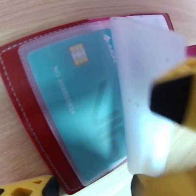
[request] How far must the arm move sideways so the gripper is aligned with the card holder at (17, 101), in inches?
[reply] Left by 1.6 in
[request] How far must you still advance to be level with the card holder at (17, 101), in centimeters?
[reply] 0.9 cm
